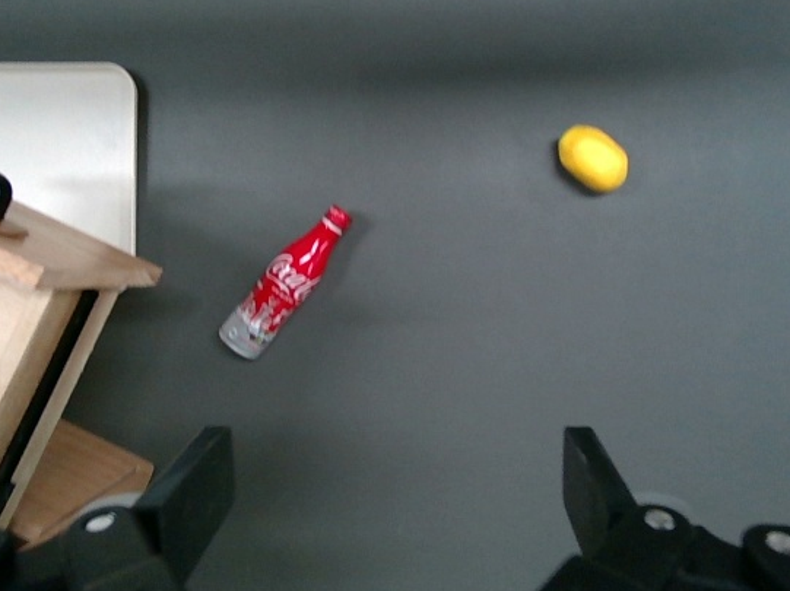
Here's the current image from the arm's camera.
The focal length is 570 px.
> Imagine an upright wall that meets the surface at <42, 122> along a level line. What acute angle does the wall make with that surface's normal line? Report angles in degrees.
0
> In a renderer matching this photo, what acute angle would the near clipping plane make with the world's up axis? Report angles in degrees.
83
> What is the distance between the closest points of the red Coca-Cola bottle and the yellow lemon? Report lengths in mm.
239
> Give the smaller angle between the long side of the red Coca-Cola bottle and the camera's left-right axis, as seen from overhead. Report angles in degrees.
51
